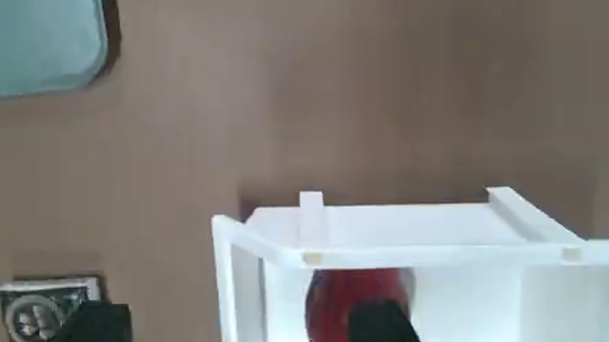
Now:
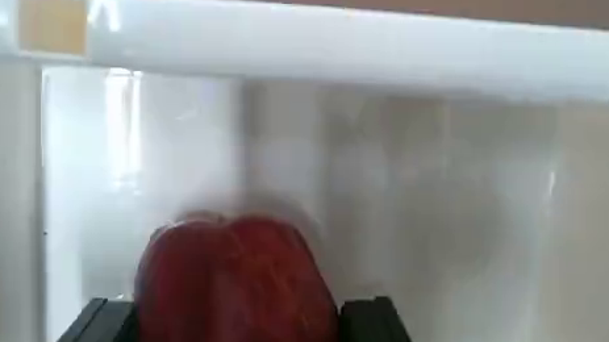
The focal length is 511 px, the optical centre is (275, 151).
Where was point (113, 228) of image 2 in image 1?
[293, 288]
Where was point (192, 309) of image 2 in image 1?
[344, 336]
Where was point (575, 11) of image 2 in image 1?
[523, 163]
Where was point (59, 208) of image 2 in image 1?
[267, 281]
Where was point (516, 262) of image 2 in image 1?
[504, 292]
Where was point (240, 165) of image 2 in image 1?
hidden
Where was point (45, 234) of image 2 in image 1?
[261, 293]
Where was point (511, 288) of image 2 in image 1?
[503, 306]
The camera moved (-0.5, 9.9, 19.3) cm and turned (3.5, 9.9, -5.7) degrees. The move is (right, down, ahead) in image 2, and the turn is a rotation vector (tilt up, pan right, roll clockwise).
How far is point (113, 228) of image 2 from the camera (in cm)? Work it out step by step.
In image 1: (293, 288)
Lens distortion: small
Corrected for the turn = (293, 288) rotated by (-3.5, -9.9, 5.7) degrees = (188, 321)
Parallax in y = 321 − 228 = 93 px
Pixels from centre = 321 − 151 = 170 px
Depth = (focal length × move down − pixels from centre × move ahead) / parallax = (511 × 9.9 − 170 × 19.3) / 93 = (5058.9 − 3281) / 93 = 1777.9 / 93 = 19.1 cm
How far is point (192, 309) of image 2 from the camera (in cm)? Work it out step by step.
In image 1: (344, 336)
Lens distortion: small
Corrected for the turn = (344, 336) rotated by (-3.5, -9.9, 5.7) degrees = (235, 373)
Parallax in y = 373 − 309 = 64 px
Pixels from centre = 373 − 151 = 222 px
Depth = (focal length × move down − pixels from centre × move ahead) / parallax = (511 × 9.9 − 222 × 19.3) / 64 = (5058.9 − 4284.6) / 64 = 774.3 / 64 = 12.1 cm
